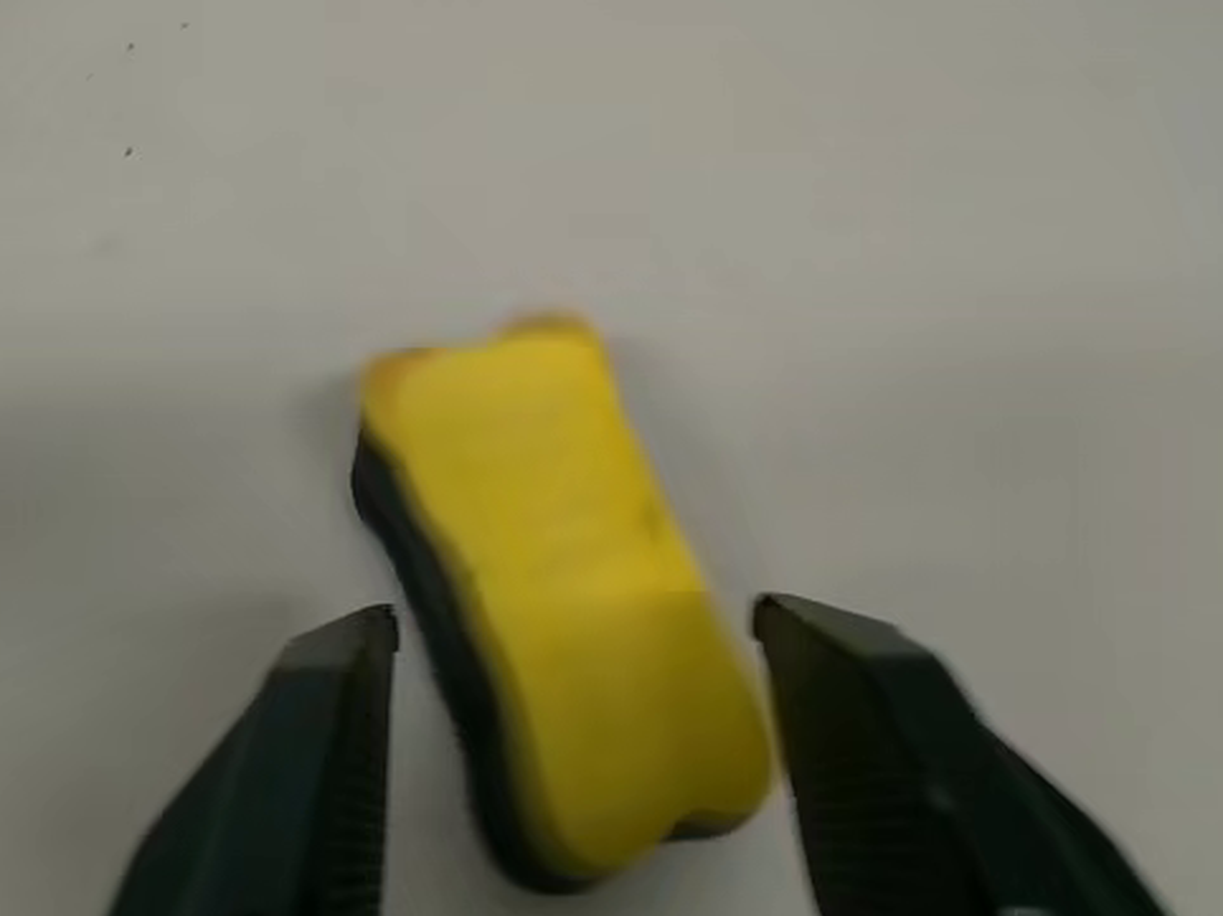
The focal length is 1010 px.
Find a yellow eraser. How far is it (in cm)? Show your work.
Position in the image: (551, 617)
Edge pixels: (464, 347), (653, 845)
Span in the image = √((653 − 464)² + (845 − 347)²) = 533 px
True span ≈ 6.3 cm
Depth = focal length × true span ÷ span in the image = 1010 × 6.3 ÷ 533 = 11.9 cm
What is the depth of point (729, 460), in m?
0.14
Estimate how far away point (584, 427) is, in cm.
12.3
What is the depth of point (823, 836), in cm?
9.4
